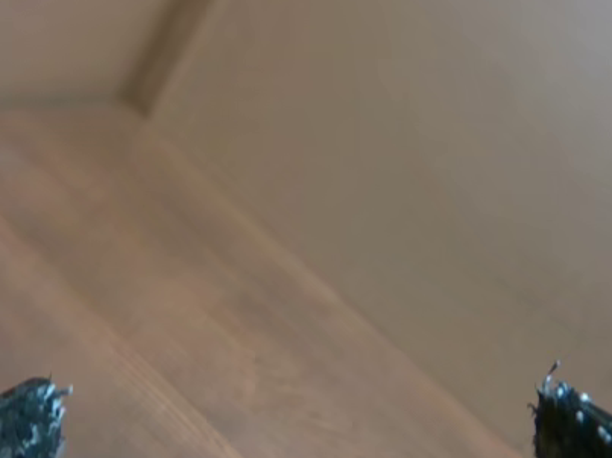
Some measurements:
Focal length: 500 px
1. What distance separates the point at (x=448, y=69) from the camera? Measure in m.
0.674 metres
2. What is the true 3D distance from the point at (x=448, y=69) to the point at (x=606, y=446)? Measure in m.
0.667 metres
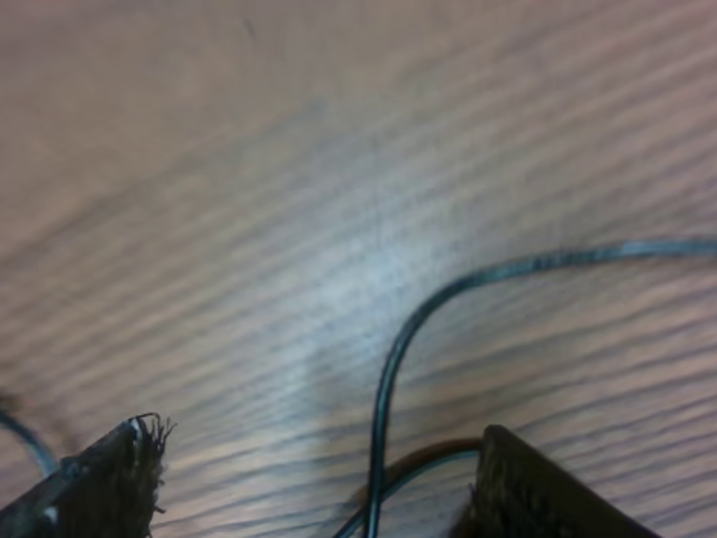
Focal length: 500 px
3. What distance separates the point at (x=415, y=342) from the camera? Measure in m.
0.194 metres
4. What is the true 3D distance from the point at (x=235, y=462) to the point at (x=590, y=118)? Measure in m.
0.194 metres
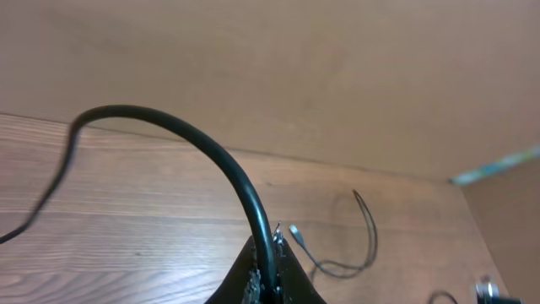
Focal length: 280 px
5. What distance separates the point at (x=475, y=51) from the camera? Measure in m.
0.443 metres
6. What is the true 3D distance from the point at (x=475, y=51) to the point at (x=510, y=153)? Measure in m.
0.525 metres
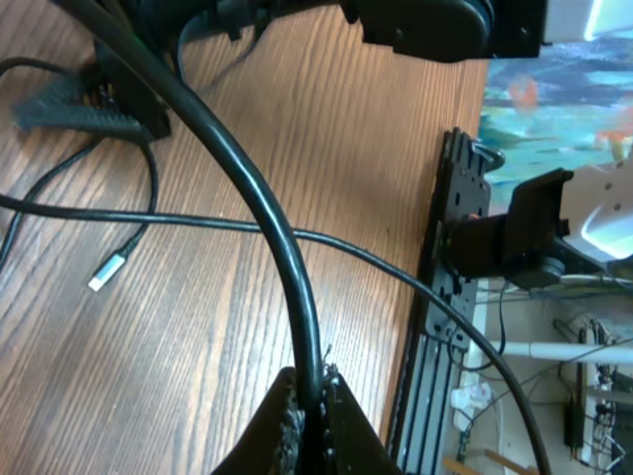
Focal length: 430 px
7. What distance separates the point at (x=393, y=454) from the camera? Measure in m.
0.408 metres
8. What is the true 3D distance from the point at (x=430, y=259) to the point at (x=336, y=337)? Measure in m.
0.135 metres
